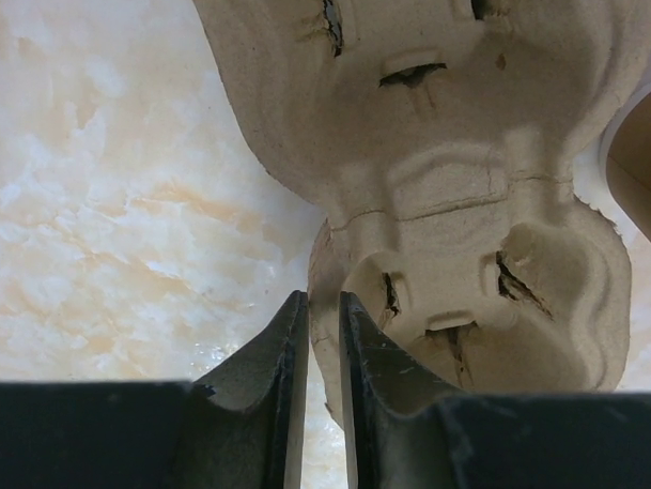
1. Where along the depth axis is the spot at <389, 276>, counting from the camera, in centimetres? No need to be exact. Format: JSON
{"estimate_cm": 17}
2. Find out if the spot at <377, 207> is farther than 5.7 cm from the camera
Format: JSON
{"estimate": true}
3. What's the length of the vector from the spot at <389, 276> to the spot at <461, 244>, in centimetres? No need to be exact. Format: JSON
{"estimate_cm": 4}
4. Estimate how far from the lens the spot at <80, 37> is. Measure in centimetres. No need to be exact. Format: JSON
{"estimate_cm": 18}
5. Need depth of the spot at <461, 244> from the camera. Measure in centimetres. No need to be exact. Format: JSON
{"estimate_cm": 13}
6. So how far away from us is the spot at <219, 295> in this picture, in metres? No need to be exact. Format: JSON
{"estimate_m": 0.24}
